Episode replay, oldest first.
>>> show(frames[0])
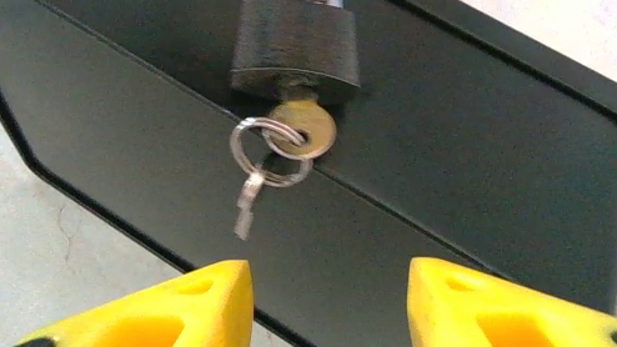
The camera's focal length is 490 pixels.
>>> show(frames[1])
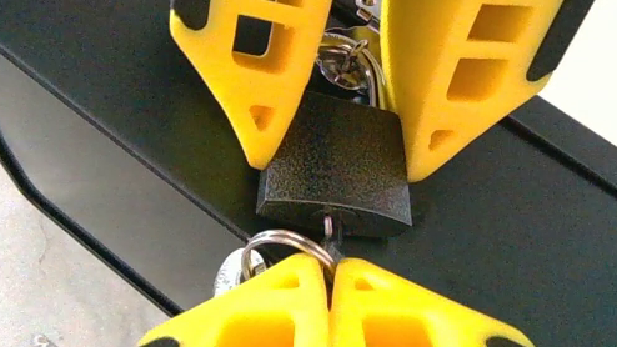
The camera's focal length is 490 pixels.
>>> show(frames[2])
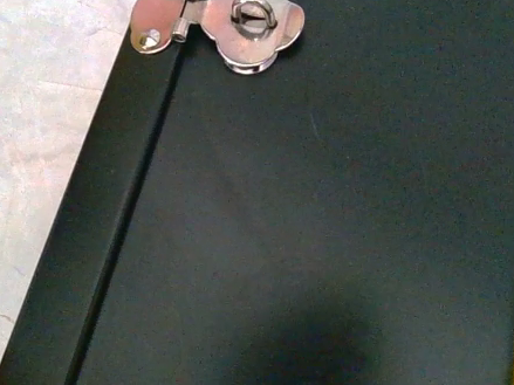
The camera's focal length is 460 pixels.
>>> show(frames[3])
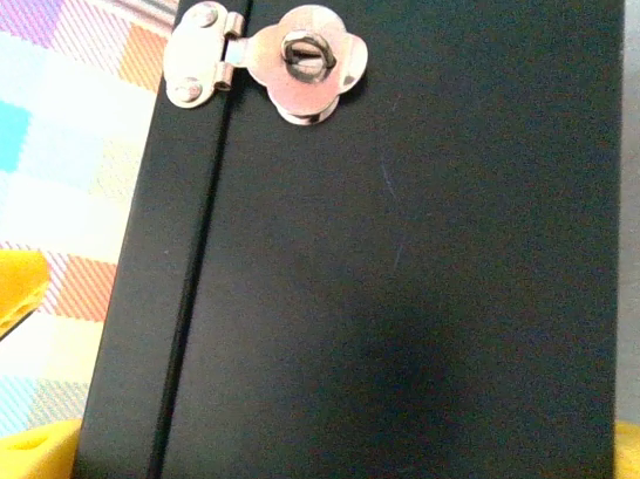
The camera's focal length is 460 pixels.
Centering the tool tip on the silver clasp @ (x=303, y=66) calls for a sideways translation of 0.2 cm to the left.
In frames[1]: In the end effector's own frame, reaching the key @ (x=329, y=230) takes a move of 0.0 cm to the left, 0.4 cm up and 1.2 cm forward.
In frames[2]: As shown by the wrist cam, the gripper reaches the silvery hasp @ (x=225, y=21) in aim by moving up.
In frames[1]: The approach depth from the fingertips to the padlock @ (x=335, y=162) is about 1.8 cm.
